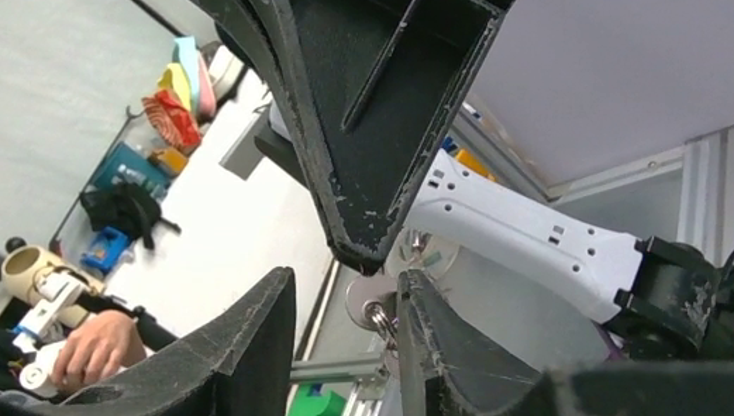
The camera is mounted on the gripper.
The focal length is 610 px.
Q1. Is the spot at pixel [514, 71] less than 0.33 m from the camera?
A1. no

Q2. Is the spot at pixel [727, 340] less than 0.3 m from the camera?
A2. no

Q3. Is the spot at pixel [42, 66] less than 1 m from the camera?
A3. no

Q4. Is the spot at pixel [109, 257] less than 1.1 m from the camera?
A4. no

Q5. Is the spot at pixel [114, 83] less than 5.7 m from the camera?
A5. yes

